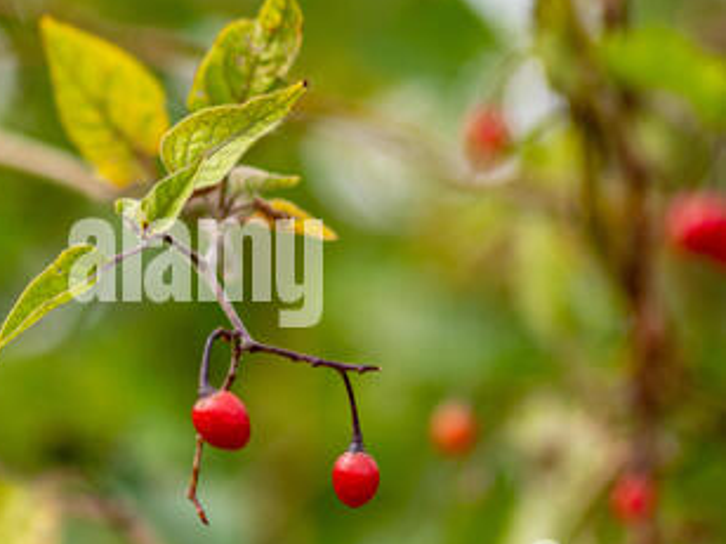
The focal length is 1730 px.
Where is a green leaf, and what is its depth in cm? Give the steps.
Pixel: (104, 102)
Edge pixels: (50, 17), (147, 175)
Apparent span = √((147 - 50)² + (175 - 17)²) = 185 px
Real span ≈ 2.6 cm
Distance = focal length · real span / apparent span = 1730 · 2.6 / 185 = 24.3 cm
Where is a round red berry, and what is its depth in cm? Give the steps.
Pixel: (486, 137)
Edge pixels: (484, 168), (486, 104)
Apparent span = √((486 - 484)² + (168 - 104)²) = 64 px
Real span ≈ 1.3 cm
Distance = focal length · real span / apparent span = 1730 · 1.3 / 64 = 35.1 cm
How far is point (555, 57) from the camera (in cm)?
32.0
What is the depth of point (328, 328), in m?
0.45
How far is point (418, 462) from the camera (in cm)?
43.9
